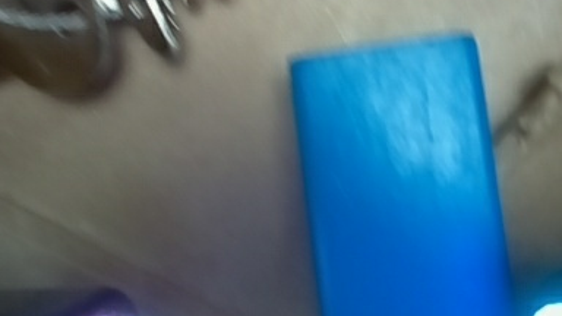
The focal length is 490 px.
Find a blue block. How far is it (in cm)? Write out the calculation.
Position in the image: (401, 231)
Edge pixels: (312, 253), (503, 226)
Size in the image = √((503 − 312)² + (253 − 226)²) = 193 px
Physical size ≈ 3.0 cm
Depth = focal length × physical size ÷ size in the image = 490 × 3.0 ÷ 193 = 7.6 cm
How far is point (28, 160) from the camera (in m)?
0.085
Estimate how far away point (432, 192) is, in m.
0.073
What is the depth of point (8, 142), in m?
0.085
